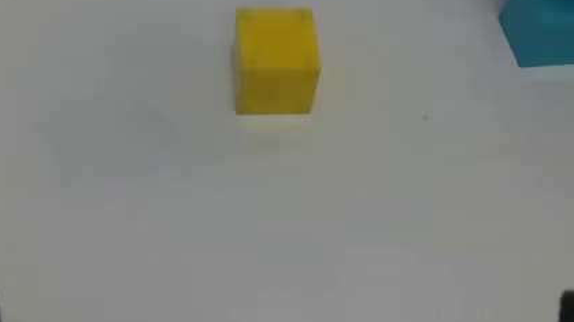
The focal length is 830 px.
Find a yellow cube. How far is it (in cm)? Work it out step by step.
Position in the image: (277, 62)
Edges: (277, 8), (277, 113)
Span in the image = 113 − 8 = 105 px
Actual span ≈ 5.4 cm
Distance from the camera = focal length × actual span ÷ span in the image = 830 × 5.4 ÷ 105 = 42.7 cm
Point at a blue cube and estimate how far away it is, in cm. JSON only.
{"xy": [556, 15], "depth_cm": 44.8}
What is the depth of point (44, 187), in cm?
40.7
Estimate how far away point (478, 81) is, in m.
0.467
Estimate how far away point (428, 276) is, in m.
0.393
